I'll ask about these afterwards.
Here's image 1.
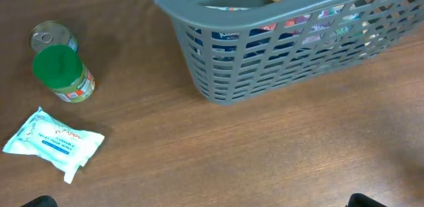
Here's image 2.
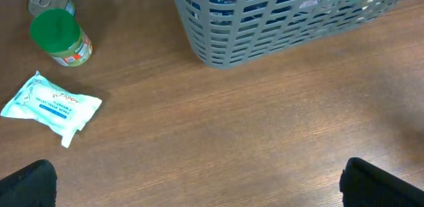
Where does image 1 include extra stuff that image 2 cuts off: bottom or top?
top

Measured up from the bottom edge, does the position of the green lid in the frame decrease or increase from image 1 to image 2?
increase

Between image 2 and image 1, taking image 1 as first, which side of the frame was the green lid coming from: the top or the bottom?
the bottom

